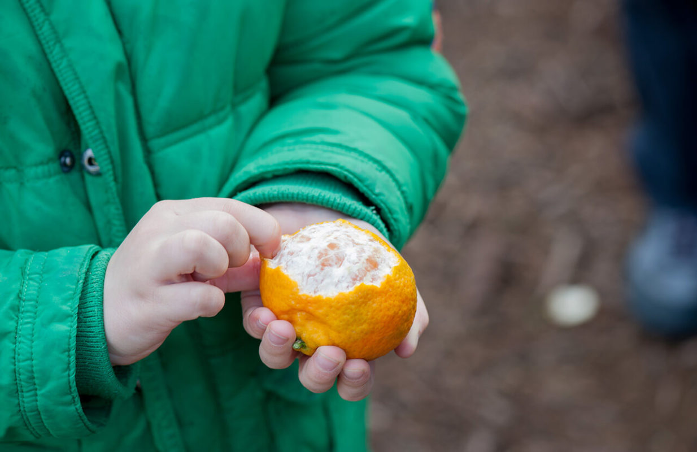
What depth does the camera see the partially peeled orange at [340, 289] at?
1. 50.2 centimetres 2. 24.2 centimetres 3. 72.3 centimetres 4. 34.9 centimetres
Answer:
4
I need the actual distance from the partially peeled orange at [340, 289] to the small white stone at [572, 305], not the on-screen one.
1. 310.0 centimetres 2. 46.9 centimetres 3. 88.0 centimetres 4. 165.1 centimetres
Answer:
2
With the gripper opened to 6 centimetres, will the small white stone at [572, 305] fit between the fingers?
1. Yes 2. No
Answer:
1
check: width of the partially peeled orange at [340, 289] < 4.8 centimetres?
1. No 2. Yes
Answer:
1
